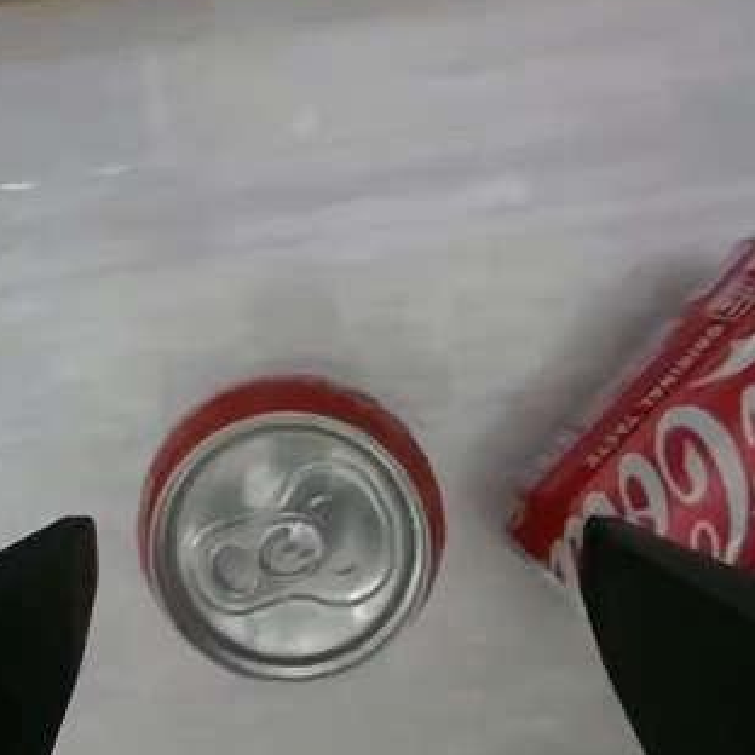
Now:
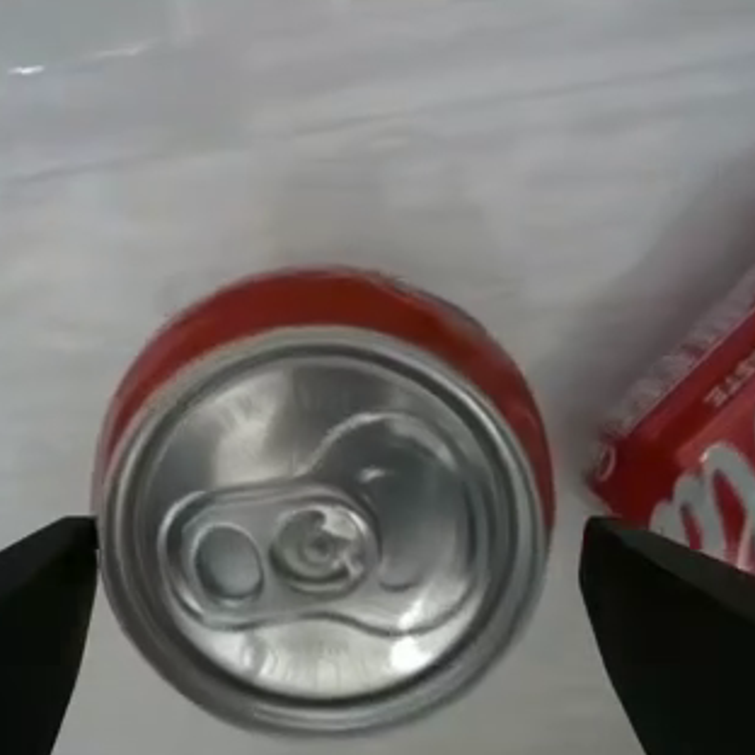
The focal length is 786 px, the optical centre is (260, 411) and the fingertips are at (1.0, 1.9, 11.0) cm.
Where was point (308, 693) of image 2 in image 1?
[290, 652]
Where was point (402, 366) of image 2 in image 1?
[339, 435]
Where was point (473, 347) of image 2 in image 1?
[381, 423]
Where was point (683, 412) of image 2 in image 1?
[570, 472]
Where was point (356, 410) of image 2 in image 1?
[309, 461]
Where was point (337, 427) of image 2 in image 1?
[296, 472]
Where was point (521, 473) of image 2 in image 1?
[412, 498]
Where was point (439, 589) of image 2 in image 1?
[370, 571]
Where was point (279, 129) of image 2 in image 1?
[253, 250]
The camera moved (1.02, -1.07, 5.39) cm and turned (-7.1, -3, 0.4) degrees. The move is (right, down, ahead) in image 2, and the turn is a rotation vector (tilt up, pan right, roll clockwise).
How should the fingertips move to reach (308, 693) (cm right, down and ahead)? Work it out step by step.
Same point in image 1: (290, 652)
Lens distortion: small
Corrected for the turn = (290, 652) rotated by (7.1, 3, -0.4) degrees = (331, 549)
Shift in y = 549 - 693 = -144 px
Pixels from centre = 549 - 411 = 138 px
Depth = (focal length * move down - pixels from centre * move ahead) / shift = (786 * (-1.07) - 138 * 5.39) / (-144) = (-841.02 - 743.82) / (-144) = -1584.84 / (-144) = 11.0 cm
Right of the camera = (x - centre x) * depth / focal length = (308 - 260) * 11.0 / 786 = 0.7 cm
Down from the camera = (y - centre y) * depth / focal length = (693 - 411) * 11.0 / 786 = 3.9 cm
From the fingertips = (right, down, depth) - fingertips = (0.7, 3.9, 11.0) - (1.0, 1.9, 11.0) = (-0.3, 2.0, 0.0) cm
If I closed now, would that point be between the fingertips? no
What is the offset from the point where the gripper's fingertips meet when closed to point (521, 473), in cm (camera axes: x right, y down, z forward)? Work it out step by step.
Same point in image 1: (412, 498)
Lens distortion: small
Corrected for the turn = (412, 498) rotated by (7.1, 3, -0.4) degrees = (454, 399)
Shift in y = 399 - 473 = -74 px
Pixels from centre = 399 - 411 = -12 px
Depth = (focal length * move down - pixels from centre * move ahead) / shift = (786 * (-1.07) - (-12) * 5.39) / (-74) = (-841.02 - (-64.68)) / (-74) = -776.34 / (-74) = 10.5 cm
Right of the camera = (x - centre x) * depth / focal length = (521 - 260) * 10.5 / 786 = 3.5 cm
Down from the camera = (y - centre y) * depth / focal length = (473 - 411) * 10.5 / 786 = 0.8 cm
From the fingertips = (right, down, depth) - fingertips = (3.5, 0.8, 10.5) - (1.0, 1.9, 11.0) = (2.5, -1.1, -0.5) cm
If I closed now, would that point be between the fingertips? maybe
